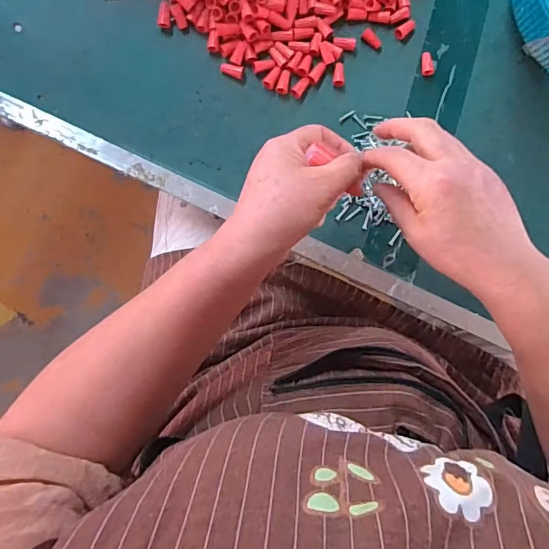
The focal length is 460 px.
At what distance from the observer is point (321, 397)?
13.72 inches

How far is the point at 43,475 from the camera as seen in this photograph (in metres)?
0.271

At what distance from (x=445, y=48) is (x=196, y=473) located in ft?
1.519

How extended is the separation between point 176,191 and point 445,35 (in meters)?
0.331

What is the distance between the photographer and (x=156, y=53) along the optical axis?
0.437 m

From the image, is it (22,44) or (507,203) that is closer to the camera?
(507,203)

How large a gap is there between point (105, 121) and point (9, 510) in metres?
0.332

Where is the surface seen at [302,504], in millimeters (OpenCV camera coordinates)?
(12, 94, 211)

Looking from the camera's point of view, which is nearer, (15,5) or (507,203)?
(507,203)

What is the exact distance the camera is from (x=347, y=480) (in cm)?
23.0

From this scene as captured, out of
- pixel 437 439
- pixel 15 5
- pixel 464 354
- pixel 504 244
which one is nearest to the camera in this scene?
pixel 504 244

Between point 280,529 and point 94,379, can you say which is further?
point 94,379

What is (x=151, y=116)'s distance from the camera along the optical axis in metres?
0.444

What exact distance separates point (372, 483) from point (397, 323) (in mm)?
341

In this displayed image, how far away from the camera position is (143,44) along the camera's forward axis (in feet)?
1.426

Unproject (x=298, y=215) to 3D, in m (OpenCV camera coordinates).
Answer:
(0.017, -0.043, 0.309)

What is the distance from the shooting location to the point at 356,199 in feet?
1.514

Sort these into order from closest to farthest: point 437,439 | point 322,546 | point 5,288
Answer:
point 322,546, point 437,439, point 5,288

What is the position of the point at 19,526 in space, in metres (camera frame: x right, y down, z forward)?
(-0.116, 0.112, 0.234)

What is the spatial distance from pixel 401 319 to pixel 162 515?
1.317ft

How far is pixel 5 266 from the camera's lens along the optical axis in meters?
1.163

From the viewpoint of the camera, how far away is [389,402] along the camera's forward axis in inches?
13.34

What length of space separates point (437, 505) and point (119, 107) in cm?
41.4
